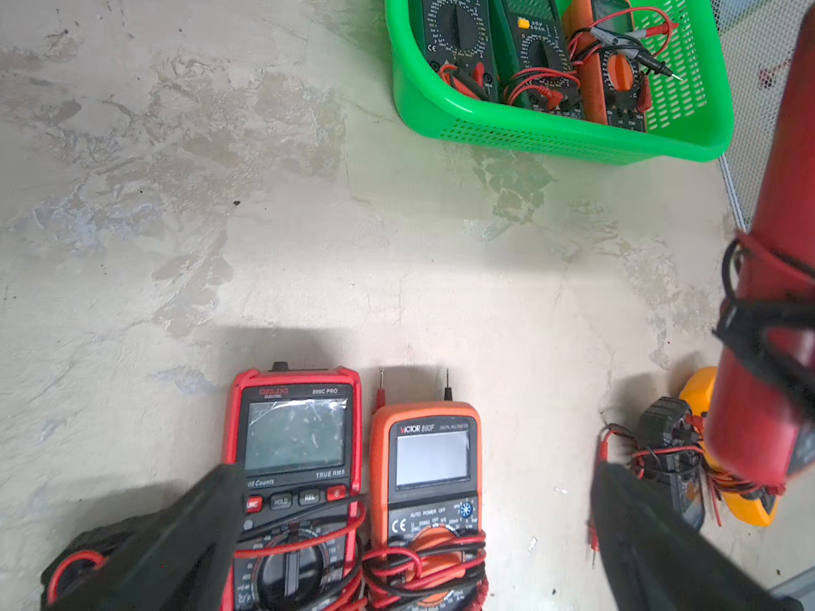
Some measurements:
The end-effector-frame vertical offset from the gripper line to the red meter at (807, 264) comes out to 2.7 centimeters up.
Relative to where the gripper currently aims, the orange meter at (425, 566) lies 0.3 centimeters to the right and 17.1 centimeters down.
Projected onto the approach axis, the distance from the fingertips to the orange meter at (425, 566) comes to 6.6 centimeters.
Looking down the gripper's axis, the fingertips are behind the red-and-black multimeter at (294, 412) by 10.0 centimeters.
To line the gripper up with the red meter at (807, 264), it needs to move 15.1 centimeters to the right.
